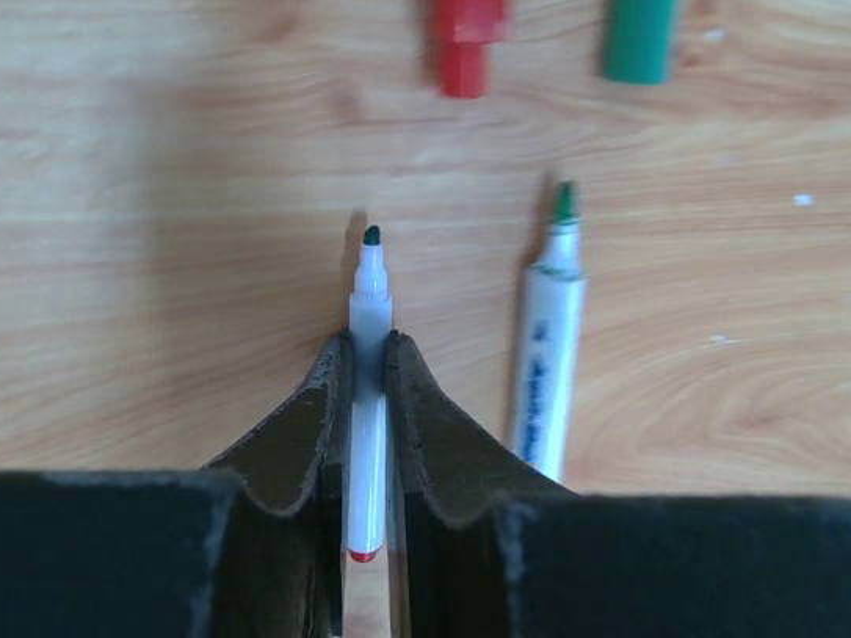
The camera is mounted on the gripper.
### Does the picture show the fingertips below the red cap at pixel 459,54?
yes

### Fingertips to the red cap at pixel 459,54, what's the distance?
64 millimeters

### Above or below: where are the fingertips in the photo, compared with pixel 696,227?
below

